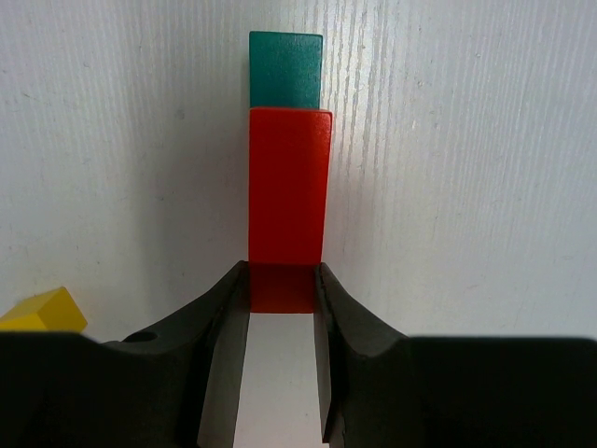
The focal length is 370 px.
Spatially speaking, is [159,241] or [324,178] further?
[159,241]

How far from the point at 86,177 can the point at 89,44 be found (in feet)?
0.191

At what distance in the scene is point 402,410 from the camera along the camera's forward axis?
1.69 inches

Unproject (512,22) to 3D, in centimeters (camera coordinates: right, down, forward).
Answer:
(9.3, -9.0, 15.7)

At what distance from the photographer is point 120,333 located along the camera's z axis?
200 mm

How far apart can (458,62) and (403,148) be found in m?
0.044

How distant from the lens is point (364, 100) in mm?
165

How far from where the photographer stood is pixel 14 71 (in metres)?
0.155

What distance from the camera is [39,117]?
162 mm

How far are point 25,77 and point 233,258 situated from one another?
0.121m

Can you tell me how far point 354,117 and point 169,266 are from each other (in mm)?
118

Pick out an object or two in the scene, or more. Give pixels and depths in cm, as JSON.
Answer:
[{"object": "red bar", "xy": [289, 197], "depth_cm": 12.3}, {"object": "teal block", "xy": [285, 70], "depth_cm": 12.0}]

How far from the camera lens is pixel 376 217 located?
0.605 ft

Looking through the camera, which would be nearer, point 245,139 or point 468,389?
point 468,389

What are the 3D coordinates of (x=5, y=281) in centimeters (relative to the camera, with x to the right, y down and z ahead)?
(-15.2, 2.7, 18.7)

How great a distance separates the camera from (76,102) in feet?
0.526

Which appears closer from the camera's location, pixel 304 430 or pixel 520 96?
pixel 520 96

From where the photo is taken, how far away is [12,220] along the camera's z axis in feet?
0.580
